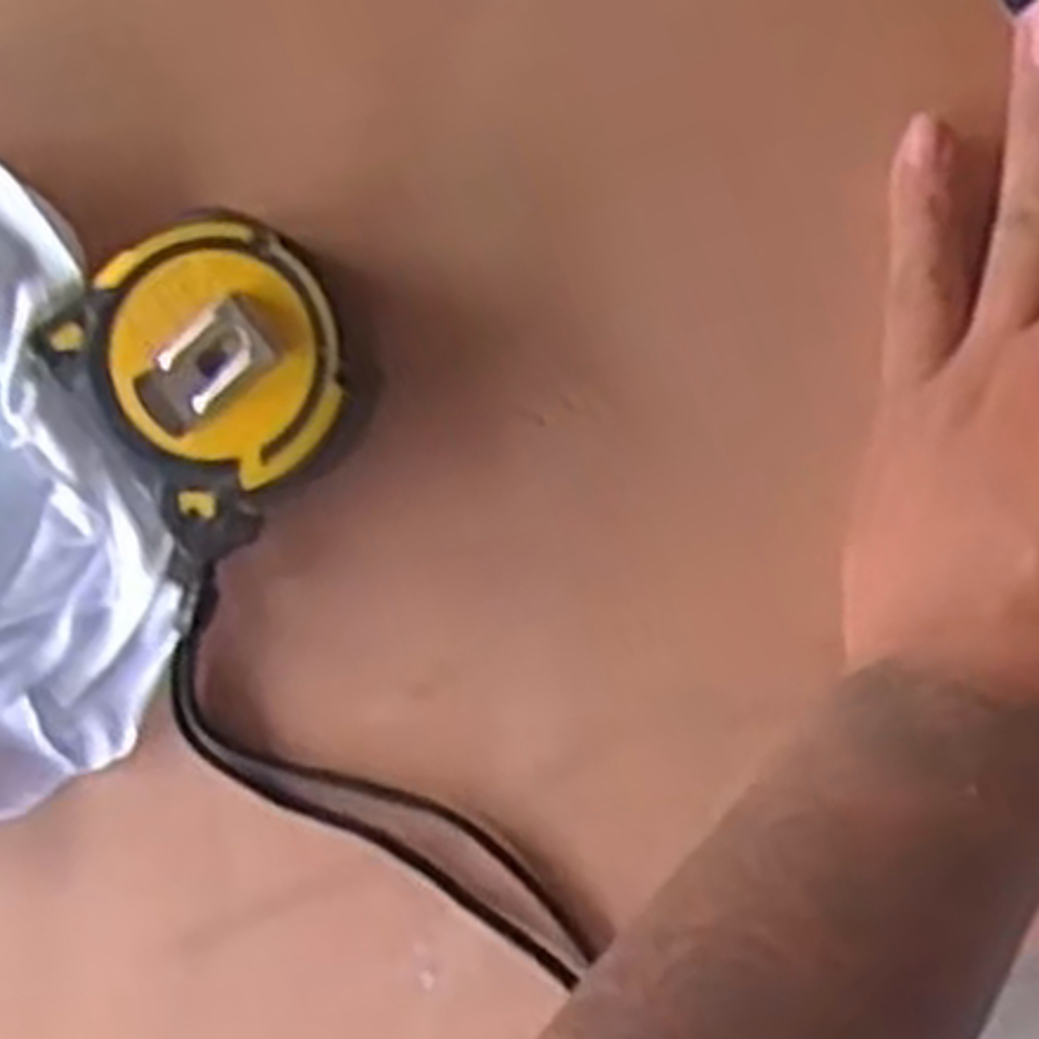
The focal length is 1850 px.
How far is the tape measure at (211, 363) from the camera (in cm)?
43.0
